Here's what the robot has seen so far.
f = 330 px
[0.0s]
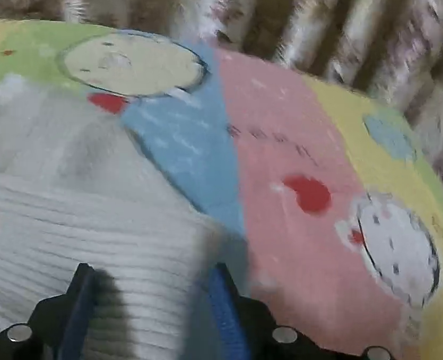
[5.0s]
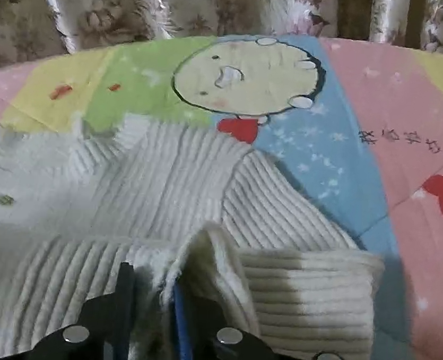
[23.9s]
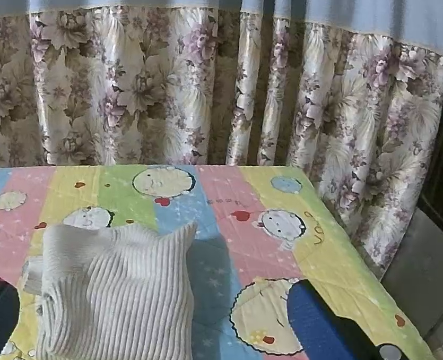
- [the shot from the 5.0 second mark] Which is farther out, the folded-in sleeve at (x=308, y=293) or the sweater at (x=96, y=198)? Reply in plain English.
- The sweater sits farther back.
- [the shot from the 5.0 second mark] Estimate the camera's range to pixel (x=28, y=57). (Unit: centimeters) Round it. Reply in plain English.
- It's roughly 61 cm from the lens.
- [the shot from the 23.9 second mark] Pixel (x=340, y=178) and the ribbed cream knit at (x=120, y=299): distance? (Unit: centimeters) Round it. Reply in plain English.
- My estimate is 85 cm.
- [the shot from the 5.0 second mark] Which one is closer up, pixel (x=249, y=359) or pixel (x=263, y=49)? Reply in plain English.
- The nearer one is pixel (x=249, y=359).
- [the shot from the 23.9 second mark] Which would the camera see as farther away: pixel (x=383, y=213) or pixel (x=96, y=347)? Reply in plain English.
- I think pixel (x=383, y=213).
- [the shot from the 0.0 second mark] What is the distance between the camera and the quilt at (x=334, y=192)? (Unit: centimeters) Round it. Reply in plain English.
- The quilt at (x=334, y=192) sits about 24 cm away.
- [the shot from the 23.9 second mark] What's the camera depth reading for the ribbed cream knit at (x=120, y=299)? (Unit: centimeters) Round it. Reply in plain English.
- Depth: 35 cm.
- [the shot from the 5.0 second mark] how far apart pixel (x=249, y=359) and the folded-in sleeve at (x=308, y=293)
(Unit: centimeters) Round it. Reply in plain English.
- Around 6 cm.
